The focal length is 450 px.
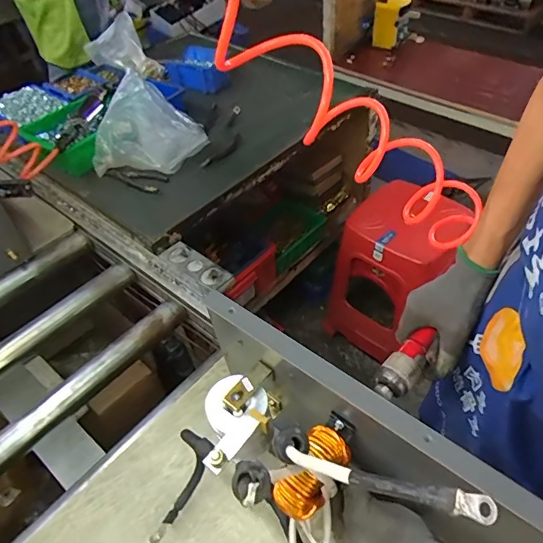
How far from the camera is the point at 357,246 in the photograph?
1.233 meters

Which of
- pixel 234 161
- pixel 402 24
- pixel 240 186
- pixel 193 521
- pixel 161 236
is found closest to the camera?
pixel 193 521

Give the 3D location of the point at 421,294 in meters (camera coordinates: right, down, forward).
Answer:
(0.187, 0.029, 0.549)

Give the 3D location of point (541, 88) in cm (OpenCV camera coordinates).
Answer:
(26.7, -18.1, 42.7)

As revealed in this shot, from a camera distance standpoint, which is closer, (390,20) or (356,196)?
(356,196)

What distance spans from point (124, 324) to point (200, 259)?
648 millimetres

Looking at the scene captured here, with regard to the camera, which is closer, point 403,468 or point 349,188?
point 403,468

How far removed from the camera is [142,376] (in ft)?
3.988

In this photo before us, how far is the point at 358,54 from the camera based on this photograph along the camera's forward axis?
85.41 inches

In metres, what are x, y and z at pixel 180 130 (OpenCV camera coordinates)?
(-0.193, -0.302, 0.982)

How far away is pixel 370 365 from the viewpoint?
145.0 cm

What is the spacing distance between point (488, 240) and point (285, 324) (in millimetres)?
1143

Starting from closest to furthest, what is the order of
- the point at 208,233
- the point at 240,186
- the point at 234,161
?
the point at 240,186 < the point at 234,161 < the point at 208,233

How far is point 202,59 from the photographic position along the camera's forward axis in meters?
1.359

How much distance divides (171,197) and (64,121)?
0.340 metres

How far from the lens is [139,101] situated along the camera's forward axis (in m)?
0.977

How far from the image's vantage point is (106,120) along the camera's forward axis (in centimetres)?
102.3

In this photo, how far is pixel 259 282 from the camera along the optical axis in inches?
50.26

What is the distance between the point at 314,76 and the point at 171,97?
44.0 centimetres

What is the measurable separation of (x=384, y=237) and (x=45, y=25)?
1.498 m

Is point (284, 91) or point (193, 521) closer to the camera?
point (193, 521)

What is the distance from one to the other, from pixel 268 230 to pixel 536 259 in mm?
1138

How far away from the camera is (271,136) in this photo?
3.662ft
